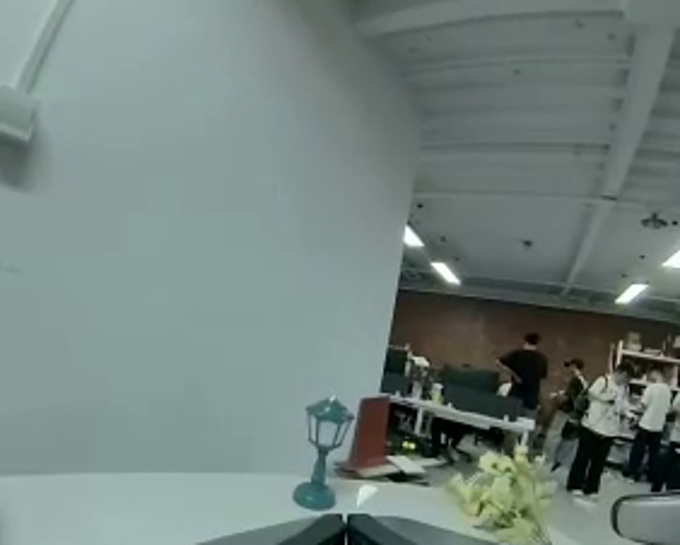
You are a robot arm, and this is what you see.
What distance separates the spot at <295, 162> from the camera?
Close to 130 cm.

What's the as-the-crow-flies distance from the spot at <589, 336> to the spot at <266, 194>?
The distance is about 521 cm.

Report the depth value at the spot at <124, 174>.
I'd estimate 76 cm.

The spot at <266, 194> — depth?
That's 118 cm.

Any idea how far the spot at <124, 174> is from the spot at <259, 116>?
They're about 51 cm apart.

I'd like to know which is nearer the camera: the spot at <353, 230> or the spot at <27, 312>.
The closer one is the spot at <27, 312>.

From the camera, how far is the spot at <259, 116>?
Approximately 113 cm.

